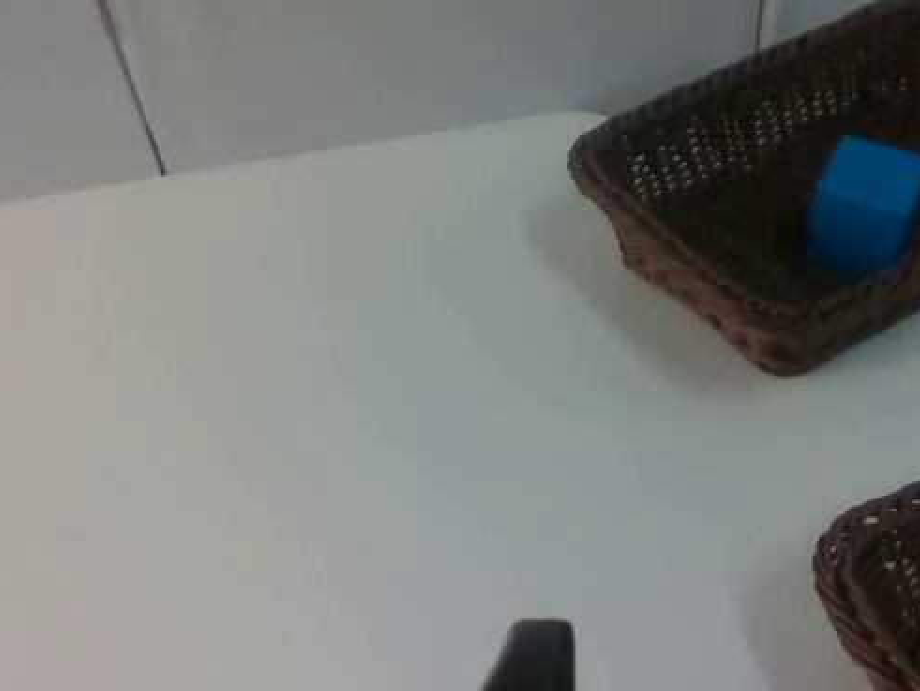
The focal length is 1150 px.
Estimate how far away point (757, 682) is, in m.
0.482
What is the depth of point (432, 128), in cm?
75.8
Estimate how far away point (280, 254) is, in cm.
68.3
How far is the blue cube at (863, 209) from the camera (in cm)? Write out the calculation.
Real size: about 6.9 cm
Edge pixels: (843, 270), (885, 145)
Size in the image = sqrt((885 - 843)^2 + (270 - 145)^2) = 132 px
Depth = focal length * real size / size in the image = 1150 * 6.9 / 132 = 60.1 cm
